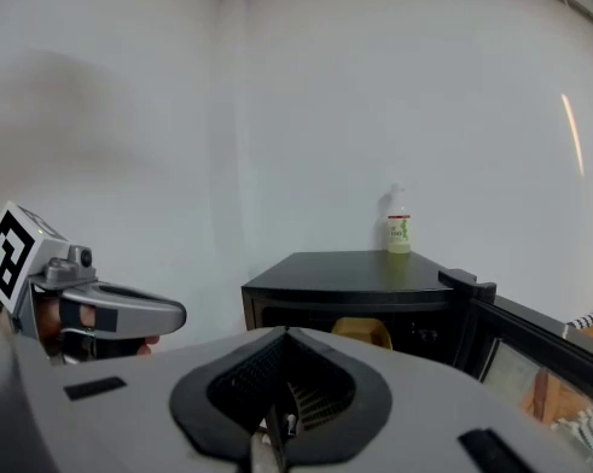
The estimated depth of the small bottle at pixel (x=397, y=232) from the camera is 47.0 cm.
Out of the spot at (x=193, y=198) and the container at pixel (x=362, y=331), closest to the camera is the container at pixel (x=362, y=331).
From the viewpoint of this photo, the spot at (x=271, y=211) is 63.1 cm away.
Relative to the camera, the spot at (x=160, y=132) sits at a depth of 44.0 cm.
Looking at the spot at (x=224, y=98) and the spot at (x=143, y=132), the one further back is the spot at (x=224, y=98).
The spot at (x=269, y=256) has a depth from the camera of 64.9 cm.
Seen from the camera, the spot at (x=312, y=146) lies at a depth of 57.1 cm.
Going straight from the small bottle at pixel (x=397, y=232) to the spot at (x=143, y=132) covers 77.8 cm.
